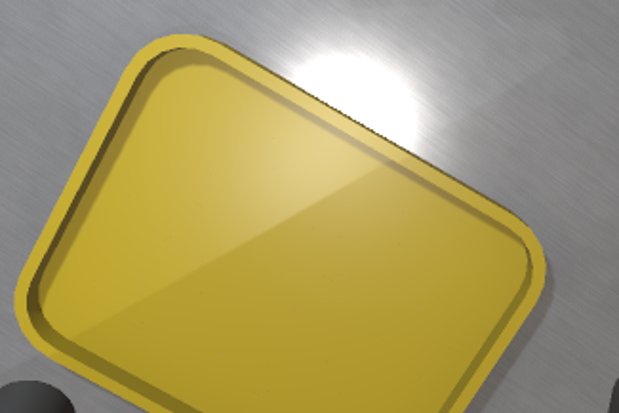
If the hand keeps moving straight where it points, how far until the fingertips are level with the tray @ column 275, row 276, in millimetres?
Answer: 255 mm
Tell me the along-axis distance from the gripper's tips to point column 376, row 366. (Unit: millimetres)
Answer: 233 mm
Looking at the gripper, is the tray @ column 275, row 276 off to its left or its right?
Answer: left
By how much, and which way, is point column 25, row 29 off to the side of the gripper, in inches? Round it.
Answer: left 7 in
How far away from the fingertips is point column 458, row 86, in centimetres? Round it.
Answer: 31 cm
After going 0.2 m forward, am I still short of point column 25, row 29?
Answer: yes
